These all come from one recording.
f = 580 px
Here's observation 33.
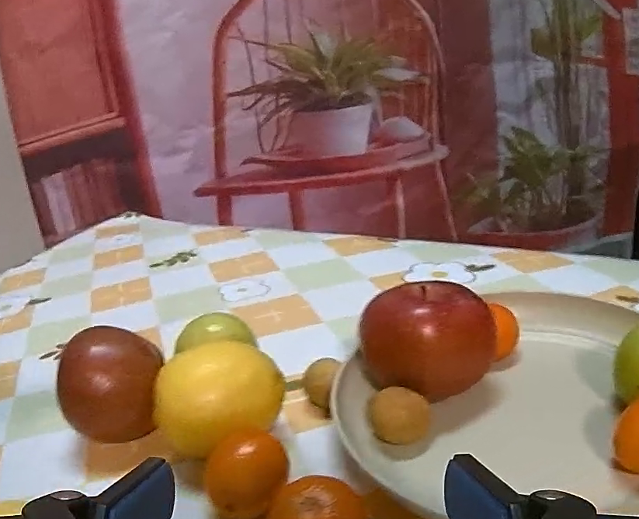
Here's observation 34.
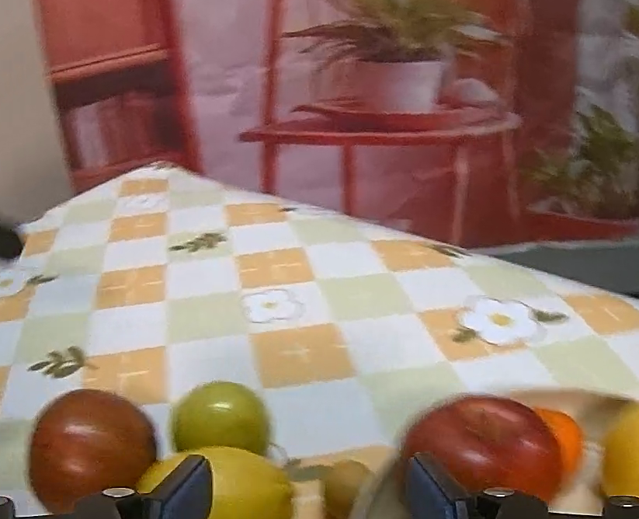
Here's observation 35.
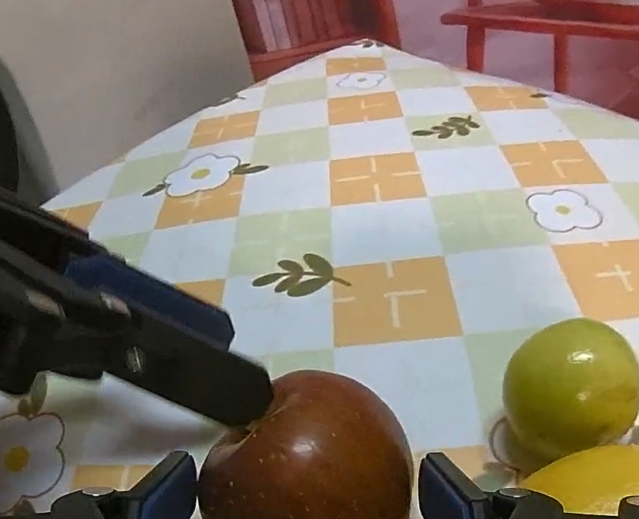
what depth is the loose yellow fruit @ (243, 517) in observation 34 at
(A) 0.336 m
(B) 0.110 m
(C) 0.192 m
C
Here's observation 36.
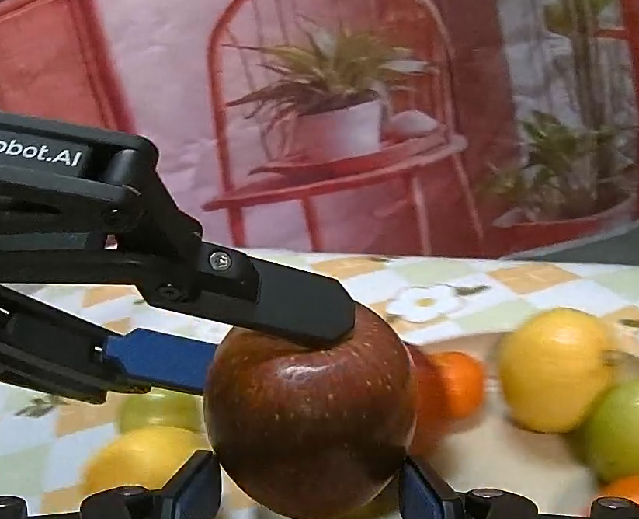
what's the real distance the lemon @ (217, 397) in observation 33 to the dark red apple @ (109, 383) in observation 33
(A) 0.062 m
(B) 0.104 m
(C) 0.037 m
A
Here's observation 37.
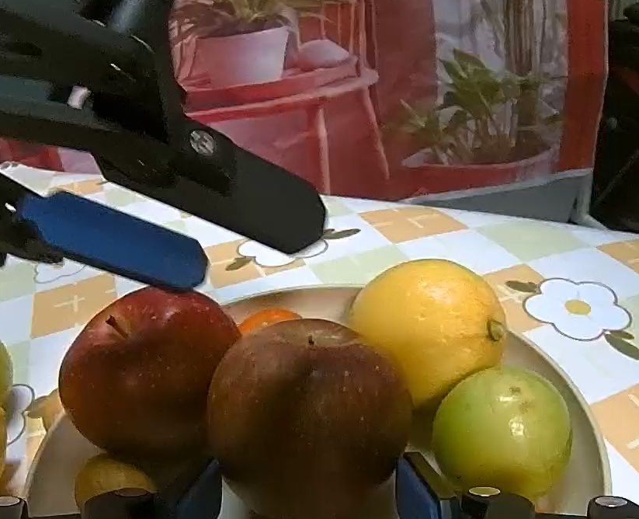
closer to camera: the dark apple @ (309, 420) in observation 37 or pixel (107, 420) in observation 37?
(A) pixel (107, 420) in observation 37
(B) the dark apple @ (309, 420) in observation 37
B
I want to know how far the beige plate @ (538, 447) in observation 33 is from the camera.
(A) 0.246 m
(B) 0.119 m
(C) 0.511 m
A
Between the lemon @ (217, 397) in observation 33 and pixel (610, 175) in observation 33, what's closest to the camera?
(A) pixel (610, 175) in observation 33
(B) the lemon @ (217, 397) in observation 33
B
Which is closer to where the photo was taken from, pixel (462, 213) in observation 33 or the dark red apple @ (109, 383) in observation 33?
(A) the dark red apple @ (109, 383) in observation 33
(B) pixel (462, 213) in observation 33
A
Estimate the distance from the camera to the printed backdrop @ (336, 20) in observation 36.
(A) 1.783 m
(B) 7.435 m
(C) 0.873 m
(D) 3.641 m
C
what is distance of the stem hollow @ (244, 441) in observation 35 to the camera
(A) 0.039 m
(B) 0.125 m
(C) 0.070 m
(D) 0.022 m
B
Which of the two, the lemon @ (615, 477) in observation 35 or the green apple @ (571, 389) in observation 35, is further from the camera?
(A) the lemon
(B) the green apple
B
